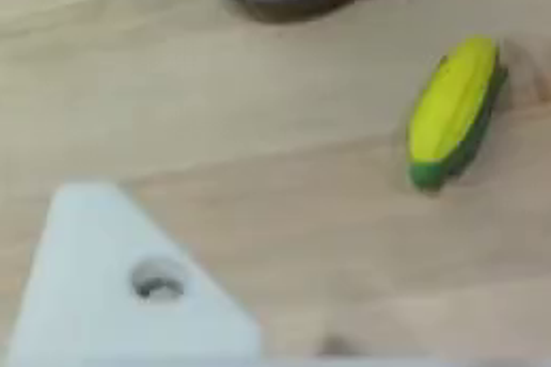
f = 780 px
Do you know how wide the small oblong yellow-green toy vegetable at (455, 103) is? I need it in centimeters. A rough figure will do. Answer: ~4 cm.
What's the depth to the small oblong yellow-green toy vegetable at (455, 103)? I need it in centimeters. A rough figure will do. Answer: ~40 cm.
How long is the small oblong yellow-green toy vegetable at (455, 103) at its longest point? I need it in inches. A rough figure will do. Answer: ~4 in.
